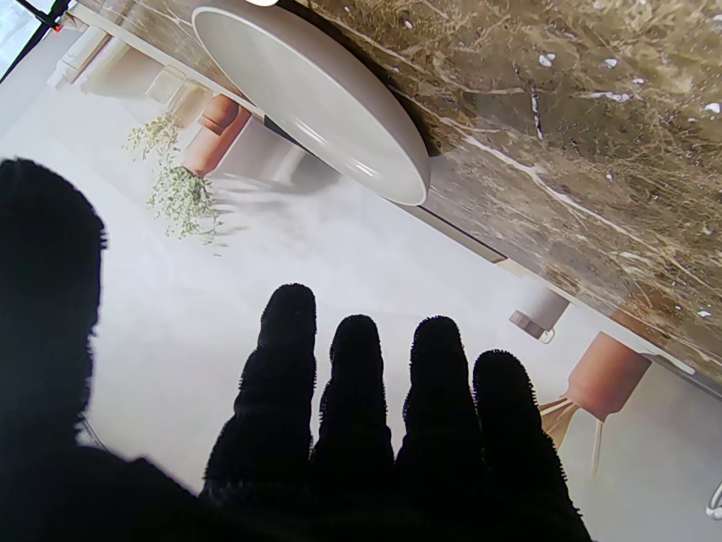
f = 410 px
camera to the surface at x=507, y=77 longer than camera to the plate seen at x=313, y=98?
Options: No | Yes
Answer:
No
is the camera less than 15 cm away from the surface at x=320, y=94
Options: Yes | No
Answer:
No
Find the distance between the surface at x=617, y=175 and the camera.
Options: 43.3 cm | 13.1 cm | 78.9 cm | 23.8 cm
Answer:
23.8 cm
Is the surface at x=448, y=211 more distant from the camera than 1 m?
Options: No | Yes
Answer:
No
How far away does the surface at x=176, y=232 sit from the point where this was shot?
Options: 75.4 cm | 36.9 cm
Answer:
75.4 cm
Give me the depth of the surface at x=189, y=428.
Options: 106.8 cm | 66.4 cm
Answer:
66.4 cm
